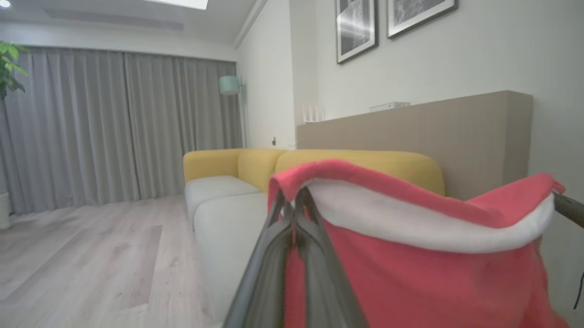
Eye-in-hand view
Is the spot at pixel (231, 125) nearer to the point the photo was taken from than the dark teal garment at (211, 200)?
Not in this picture
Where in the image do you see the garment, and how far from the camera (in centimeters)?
(410, 274), 12 cm
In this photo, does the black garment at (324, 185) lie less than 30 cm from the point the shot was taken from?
Black garment not found
